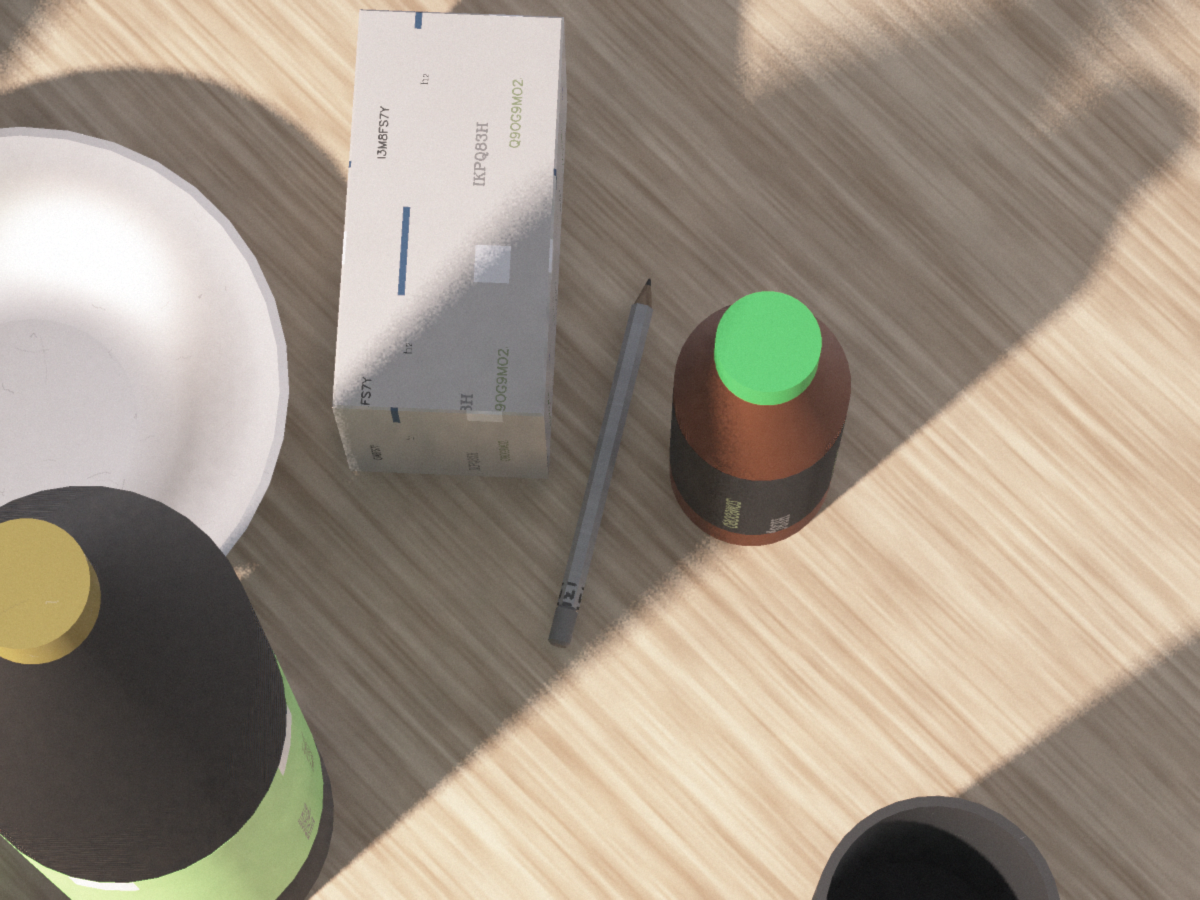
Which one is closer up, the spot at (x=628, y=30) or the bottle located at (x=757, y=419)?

bottle located at (x=757, y=419)

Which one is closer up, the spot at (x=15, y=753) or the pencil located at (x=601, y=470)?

spot at (x=15, y=753)

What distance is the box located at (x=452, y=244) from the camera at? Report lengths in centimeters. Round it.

102

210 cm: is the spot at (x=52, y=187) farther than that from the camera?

Nope.

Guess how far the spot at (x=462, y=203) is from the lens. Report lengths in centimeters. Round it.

102

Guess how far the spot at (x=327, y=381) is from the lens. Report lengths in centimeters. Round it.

108

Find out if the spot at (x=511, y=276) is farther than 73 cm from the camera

Yep.

